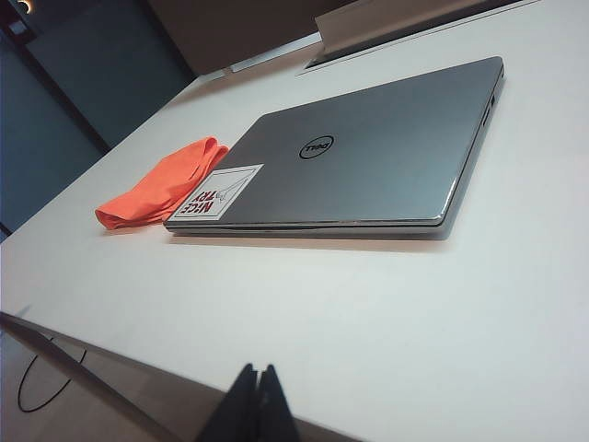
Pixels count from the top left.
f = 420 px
Fill the blank with left or right so the sentence is correct for the camera view: 'The gripper is not to the ___ of the laptop.'
(a) left
(b) right
Answer: b
If the gripper moved a little to the right in this view, would it get closer to the laptop?
(a) yes
(b) no
Answer: a
